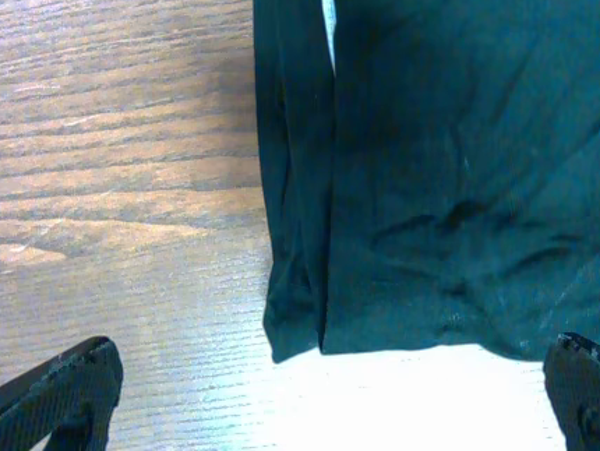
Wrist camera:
Question: How far forward, along the gripper's axis, is the black fabric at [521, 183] from the tips of the jaws?
1: 0.13 metres
2: 0.06 metres
Answer: 1

Question: Figure out whether the black fabric lies left or right of the hand.
1: right
2: left
Answer: 1

